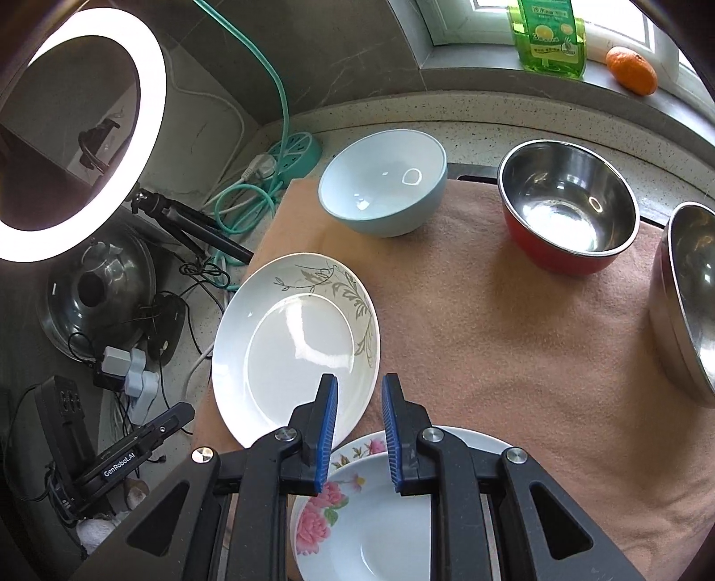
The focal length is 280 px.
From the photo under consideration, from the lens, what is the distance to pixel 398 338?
20.6cm

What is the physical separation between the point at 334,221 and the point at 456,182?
130 mm

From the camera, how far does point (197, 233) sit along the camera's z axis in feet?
0.960

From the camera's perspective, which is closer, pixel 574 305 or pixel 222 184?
pixel 574 305

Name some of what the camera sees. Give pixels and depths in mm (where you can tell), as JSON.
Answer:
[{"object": "pale blue bowl", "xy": [384, 183], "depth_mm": 231}, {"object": "floral plates", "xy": [367, 532], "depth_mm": 157}, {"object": "red steel-lined bowl", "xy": [568, 206], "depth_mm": 164}, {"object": "large steel bowl", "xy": [684, 300]}]

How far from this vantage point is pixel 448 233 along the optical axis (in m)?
0.219

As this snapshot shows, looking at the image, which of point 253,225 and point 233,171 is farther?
point 233,171

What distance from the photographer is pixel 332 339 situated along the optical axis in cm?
22.7

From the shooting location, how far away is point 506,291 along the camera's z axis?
18.2 cm

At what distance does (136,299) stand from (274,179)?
0.384 meters

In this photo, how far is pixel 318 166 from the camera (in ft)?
1.252

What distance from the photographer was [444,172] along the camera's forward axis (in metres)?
0.173

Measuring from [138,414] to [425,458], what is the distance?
566 mm

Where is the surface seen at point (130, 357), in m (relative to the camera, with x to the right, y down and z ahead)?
(-0.410, 0.085, 0.364)

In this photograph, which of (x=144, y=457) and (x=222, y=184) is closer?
(x=144, y=457)

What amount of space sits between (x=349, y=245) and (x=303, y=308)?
73 millimetres

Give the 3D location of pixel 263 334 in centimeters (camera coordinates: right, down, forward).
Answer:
(-9.5, 2.4, 26.2)

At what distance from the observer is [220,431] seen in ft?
0.832
